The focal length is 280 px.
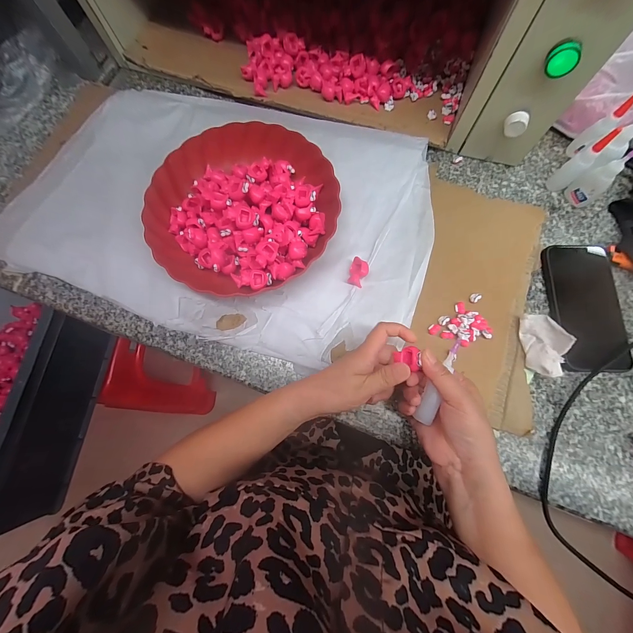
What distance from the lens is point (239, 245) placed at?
34.5 centimetres

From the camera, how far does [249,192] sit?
360 mm

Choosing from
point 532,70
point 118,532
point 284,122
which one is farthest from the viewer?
point 284,122

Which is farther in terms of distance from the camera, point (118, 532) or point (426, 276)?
point (426, 276)

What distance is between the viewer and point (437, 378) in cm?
26.2

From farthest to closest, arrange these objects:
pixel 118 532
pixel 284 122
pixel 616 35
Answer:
pixel 284 122 → pixel 616 35 → pixel 118 532

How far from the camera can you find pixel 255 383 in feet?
1.147

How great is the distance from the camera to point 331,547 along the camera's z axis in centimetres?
19.8

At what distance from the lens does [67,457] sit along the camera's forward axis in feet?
1.791

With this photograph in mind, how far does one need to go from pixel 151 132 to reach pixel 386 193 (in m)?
0.375

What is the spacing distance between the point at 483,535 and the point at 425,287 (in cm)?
26.1

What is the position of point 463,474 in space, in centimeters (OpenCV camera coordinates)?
(13.4, 14.3, 25.4)

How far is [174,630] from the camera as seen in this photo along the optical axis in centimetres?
14.6

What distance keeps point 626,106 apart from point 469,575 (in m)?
0.551

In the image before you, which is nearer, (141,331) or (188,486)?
(188,486)

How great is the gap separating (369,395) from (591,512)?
0.289 m

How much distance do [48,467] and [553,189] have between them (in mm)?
959

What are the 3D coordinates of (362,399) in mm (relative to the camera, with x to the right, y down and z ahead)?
(45, 80, 270)

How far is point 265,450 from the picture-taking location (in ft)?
0.985

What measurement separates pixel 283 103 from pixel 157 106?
201 mm

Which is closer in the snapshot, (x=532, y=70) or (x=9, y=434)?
(x=532, y=70)

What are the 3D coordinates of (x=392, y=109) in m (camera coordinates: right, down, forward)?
(0.115, -0.316, 0.428)

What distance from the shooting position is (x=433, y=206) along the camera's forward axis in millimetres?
387
